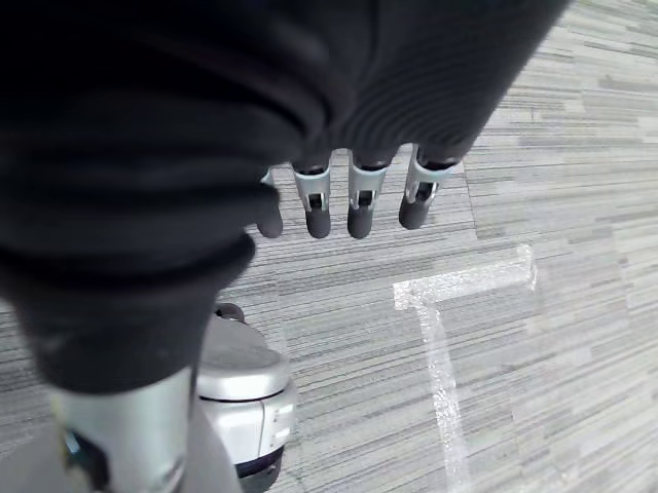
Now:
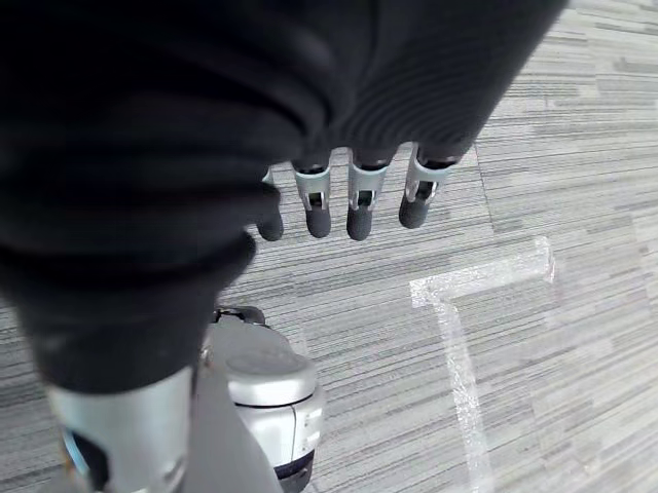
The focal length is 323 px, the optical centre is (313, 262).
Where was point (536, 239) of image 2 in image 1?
[518, 247]
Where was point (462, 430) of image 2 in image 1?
[441, 435]
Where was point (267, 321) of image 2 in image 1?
[247, 319]
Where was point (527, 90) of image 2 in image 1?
[514, 102]
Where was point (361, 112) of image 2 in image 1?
on the gripper
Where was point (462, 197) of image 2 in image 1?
[447, 203]
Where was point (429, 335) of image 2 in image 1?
[411, 338]
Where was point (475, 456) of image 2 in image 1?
[454, 461]
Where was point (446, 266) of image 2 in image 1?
[429, 270]
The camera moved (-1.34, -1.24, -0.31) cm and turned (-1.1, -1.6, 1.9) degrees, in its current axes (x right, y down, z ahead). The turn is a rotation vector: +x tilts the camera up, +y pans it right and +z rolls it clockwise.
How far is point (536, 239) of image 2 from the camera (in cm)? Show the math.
Match in image 1: (518, 247)
Lens distortion: small
Corrected for the turn = (518, 247) rotated by (1.1, 1.6, -1.9) degrees = (530, 233)
Shift in x = 530 - 536 = -6 px, too small to triangulate
Depth by eye ≈ 70.9 cm
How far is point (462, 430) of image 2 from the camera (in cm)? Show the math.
Match in image 1: (441, 435)
Lens distortion: small
Corrected for the turn = (441, 435) rotated by (1.1, 1.6, -1.9) degrees = (456, 425)
Shift in x = 456 - 462 = -6 px, too small to triangulate
Depth by eye ≈ 61.4 cm
